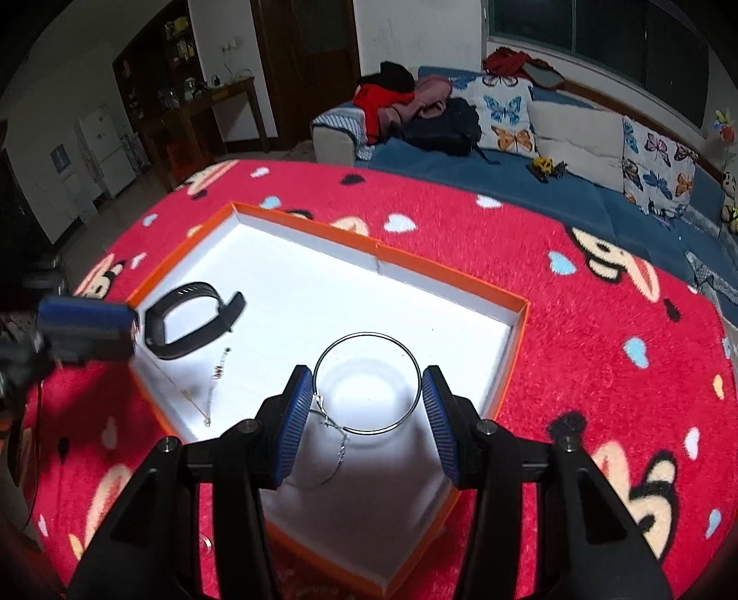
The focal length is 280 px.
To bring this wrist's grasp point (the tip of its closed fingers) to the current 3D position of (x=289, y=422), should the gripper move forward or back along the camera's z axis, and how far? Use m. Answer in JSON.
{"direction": "back", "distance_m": 0.044}

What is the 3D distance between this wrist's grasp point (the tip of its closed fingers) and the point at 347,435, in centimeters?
4.9

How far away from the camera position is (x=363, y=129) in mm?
1061

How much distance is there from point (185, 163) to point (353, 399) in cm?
285.3

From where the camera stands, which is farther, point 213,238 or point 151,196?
point 151,196

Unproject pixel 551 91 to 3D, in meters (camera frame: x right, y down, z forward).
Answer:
(1.006, -1.162, 0.988)

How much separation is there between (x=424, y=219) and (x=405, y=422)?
0.643 ft

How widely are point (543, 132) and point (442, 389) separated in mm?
1593

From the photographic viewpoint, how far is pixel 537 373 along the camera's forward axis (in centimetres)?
16.5

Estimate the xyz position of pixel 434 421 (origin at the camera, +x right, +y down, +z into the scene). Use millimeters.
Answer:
(24, 44, 95)

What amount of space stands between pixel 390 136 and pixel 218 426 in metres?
1.319

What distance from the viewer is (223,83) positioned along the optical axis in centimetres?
166.2

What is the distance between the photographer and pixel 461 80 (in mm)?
1104

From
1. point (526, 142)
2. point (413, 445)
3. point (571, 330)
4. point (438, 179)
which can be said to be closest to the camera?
point (413, 445)

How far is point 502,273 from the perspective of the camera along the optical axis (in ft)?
0.720

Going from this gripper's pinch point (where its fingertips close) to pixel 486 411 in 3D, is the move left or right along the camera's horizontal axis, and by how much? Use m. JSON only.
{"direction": "right", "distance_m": 0.065}

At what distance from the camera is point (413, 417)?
6.06 inches

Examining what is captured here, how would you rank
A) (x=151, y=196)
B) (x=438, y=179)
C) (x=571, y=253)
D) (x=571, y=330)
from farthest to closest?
1. (x=151, y=196)
2. (x=438, y=179)
3. (x=571, y=253)
4. (x=571, y=330)

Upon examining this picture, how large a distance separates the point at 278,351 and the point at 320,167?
0.944ft

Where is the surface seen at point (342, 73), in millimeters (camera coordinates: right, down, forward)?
(-205, -1715, 1617)

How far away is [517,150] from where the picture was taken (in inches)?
43.45

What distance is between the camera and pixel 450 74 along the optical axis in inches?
45.43

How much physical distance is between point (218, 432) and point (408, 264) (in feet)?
0.581

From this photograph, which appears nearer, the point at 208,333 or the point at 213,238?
the point at 208,333

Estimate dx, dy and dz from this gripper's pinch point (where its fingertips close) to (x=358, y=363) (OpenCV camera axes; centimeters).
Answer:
(-0.9, 0.4, 4.9)

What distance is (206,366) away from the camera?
0.183 metres

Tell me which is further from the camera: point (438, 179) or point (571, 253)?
point (438, 179)
